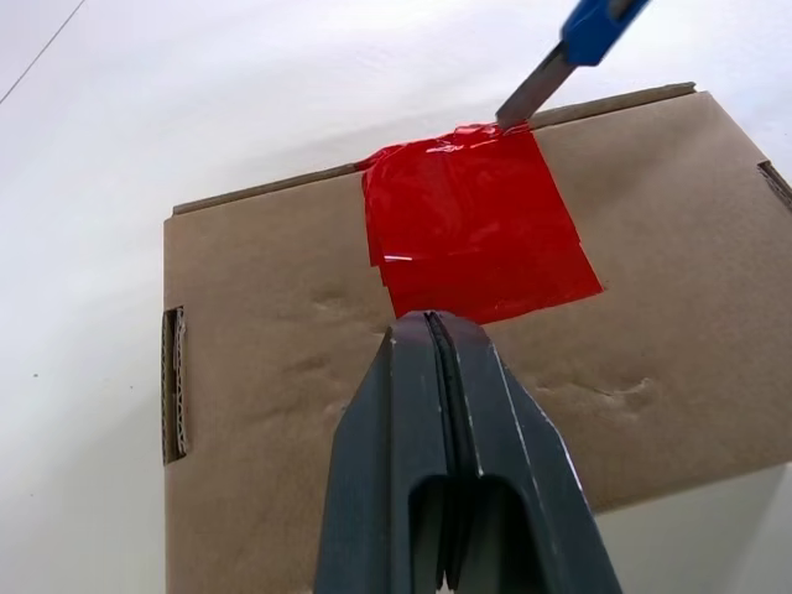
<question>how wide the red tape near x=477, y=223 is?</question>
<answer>Best guess: 5.2 centimeters.</answer>
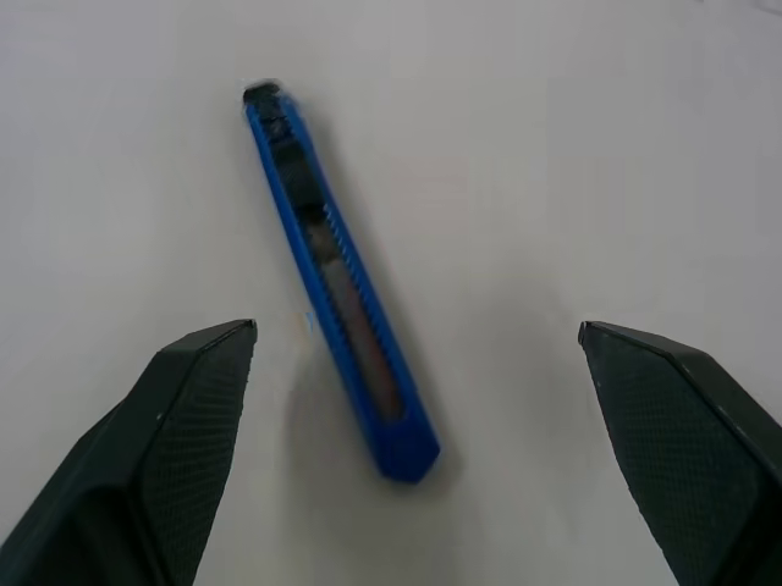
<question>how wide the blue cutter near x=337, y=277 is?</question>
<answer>Best guess: 1.6 centimeters.</answer>
